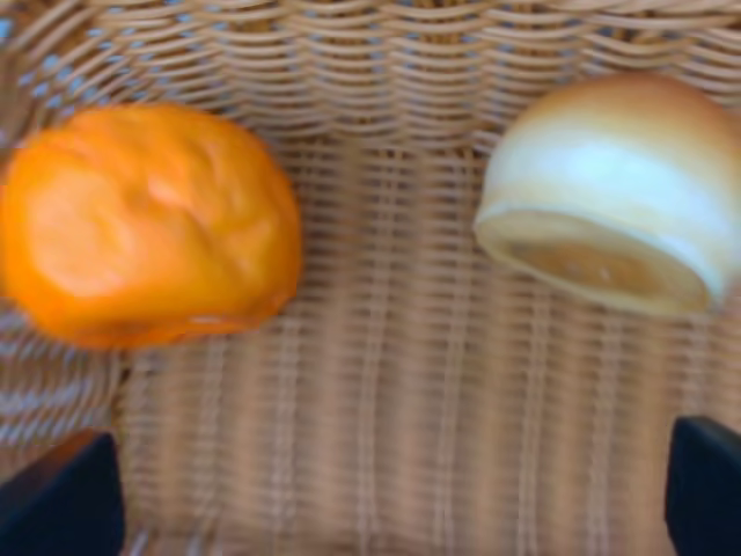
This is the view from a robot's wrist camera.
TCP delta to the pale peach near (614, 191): 5.2 centimeters right; 3.2 centimeters up; 5.9 centimeters forward
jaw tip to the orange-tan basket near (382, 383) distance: 10.3 centimeters
